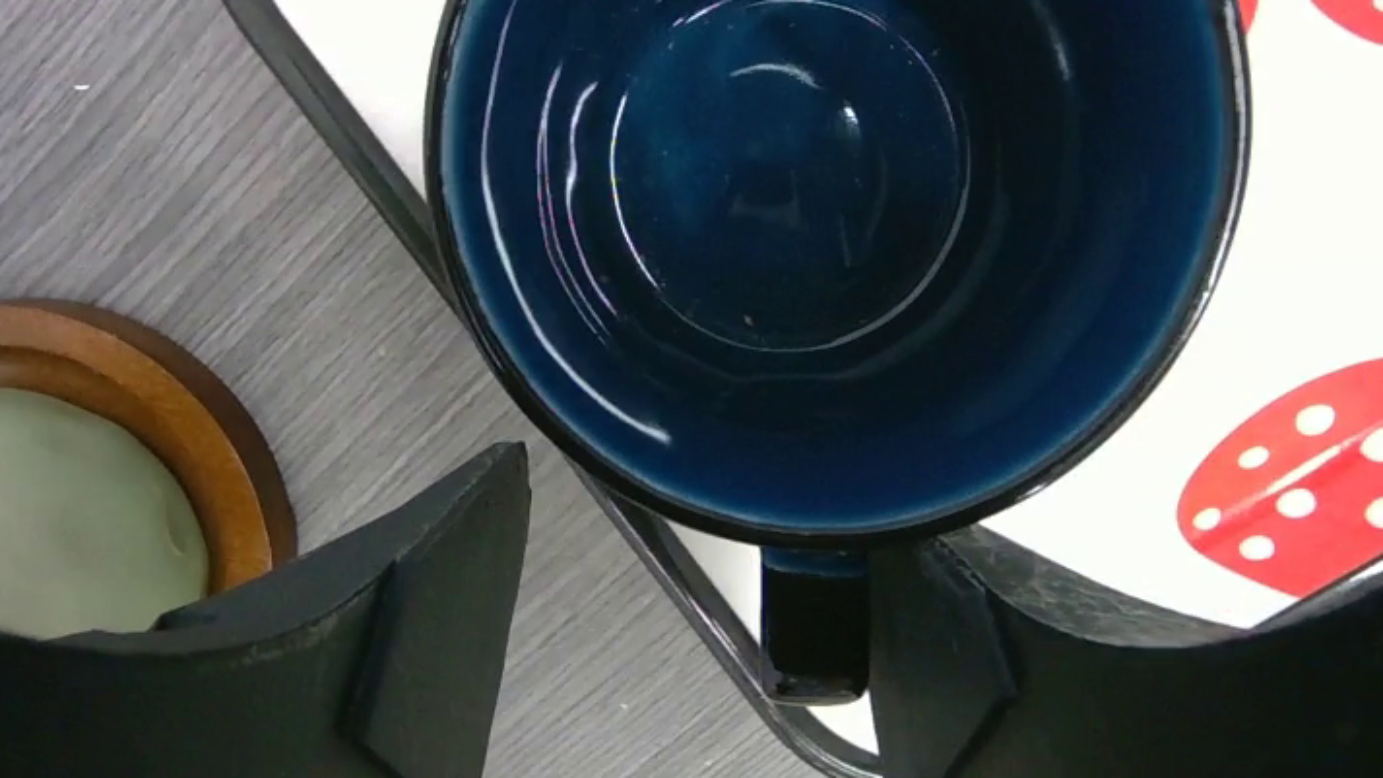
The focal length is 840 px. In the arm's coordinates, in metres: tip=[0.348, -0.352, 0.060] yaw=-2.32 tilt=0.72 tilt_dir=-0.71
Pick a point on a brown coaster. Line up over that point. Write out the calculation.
Brown coaster: pixel (70, 352)
Going straight down, the gripper lands at: (689, 419)
Gap right in the picture ≈ -0.134 m
Gap up in the picture ≈ 0.016 m
Picture right, in the arm's axes = (cos(yaw), sin(yaw)) = (cos(-2.32), sin(-2.32)) = (-0.681, -0.732)
Picture up, in the arm's axes = (-sin(yaw), cos(yaw)) = (0.732, -0.681)
Move = gap right × picture right + gap up × picture up = -0.134 × (-0.681, -0.732) + 0.016 × (0.732, -0.681) = (0.103, 0.087) m
New position = tip + move = (0.348, -0.352) + (0.103, 0.087) = (0.451, -0.265) m
Distance to move = √(0.103² + 0.087²) = 0.135 m
Lined up already (within 0.02 m)? 0.135 ≥ 0.02, so no
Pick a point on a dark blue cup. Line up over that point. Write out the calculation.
Dark blue cup: pixel (836, 127)
Going straight down, the gripper lands at: (689, 419)
Gap right in the picture ≈ 0.023 m
Gap up in the picture ≈ 0.057 m
Picture right, in the arm's axes = (cos(yaw), sin(yaw)) = (cos(-2.32), sin(-2.32)) = (-0.681, -0.732)
Picture up, in the arm's axes = (-sin(yaw), cos(yaw)) = (0.732, -0.681)
Move = gap right × picture right + gap up × picture up = 0.023 × (-0.681, -0.732) + 0.057 × (0.732, -0.681) = (0.026, -0.056) m
New position = tip + move = (0.348, -0.352) + (0.026, -0.056) = (0.374, -0.408) m
Distance to move = √(0.026² + (-0.056)²) = 0.062 m
Lined up already (within 0.02 m)? 0.062 ≥ 0.02, so no
